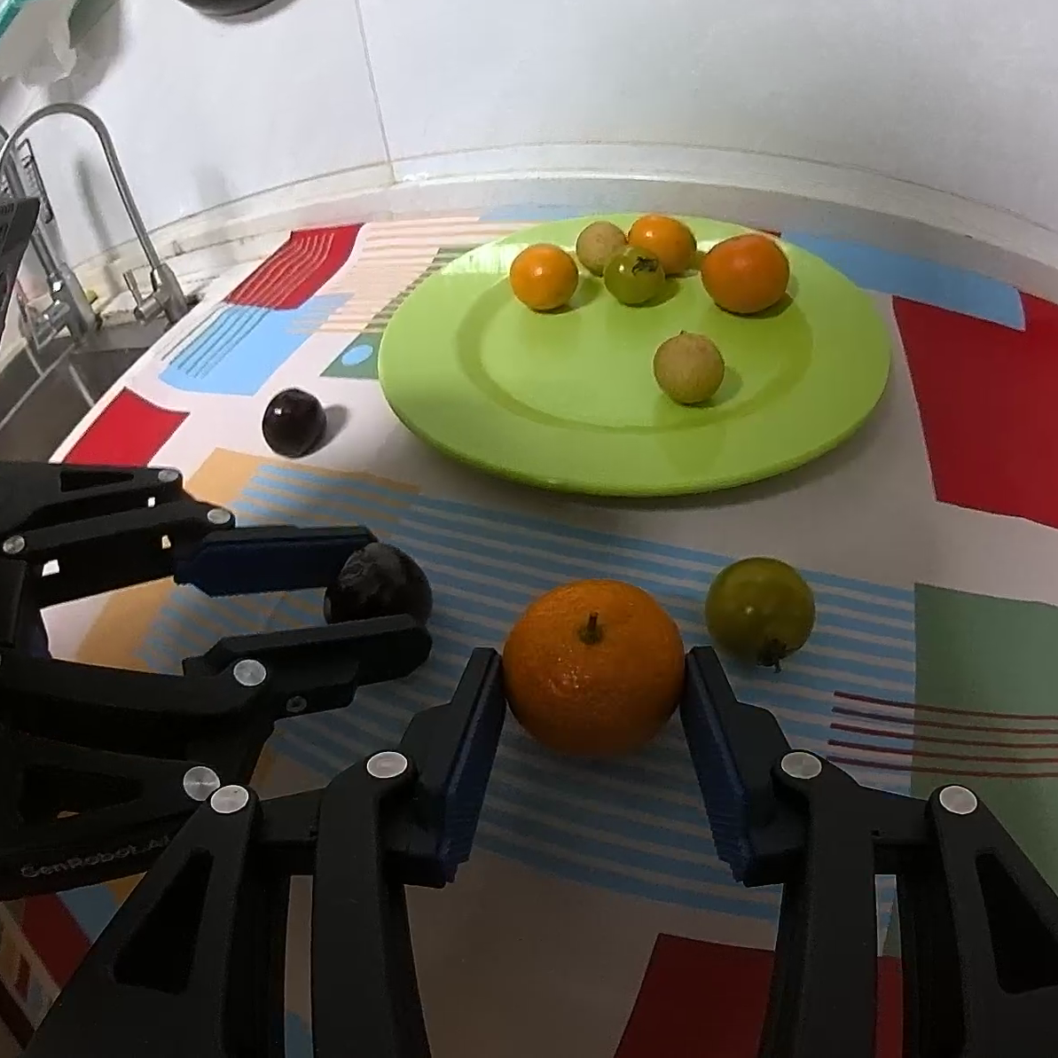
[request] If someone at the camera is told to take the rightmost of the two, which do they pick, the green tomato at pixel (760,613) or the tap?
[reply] The green tomato.
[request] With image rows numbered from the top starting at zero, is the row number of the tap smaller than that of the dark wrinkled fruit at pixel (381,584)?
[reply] Yes.
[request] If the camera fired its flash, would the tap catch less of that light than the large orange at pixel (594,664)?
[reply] Yes.
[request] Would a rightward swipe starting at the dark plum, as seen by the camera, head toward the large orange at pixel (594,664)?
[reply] Yes.
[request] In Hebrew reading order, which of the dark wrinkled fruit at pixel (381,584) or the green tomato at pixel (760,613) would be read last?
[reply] The dark wrinkled fruit.
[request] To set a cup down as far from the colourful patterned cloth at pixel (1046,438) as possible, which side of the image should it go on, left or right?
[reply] Left.
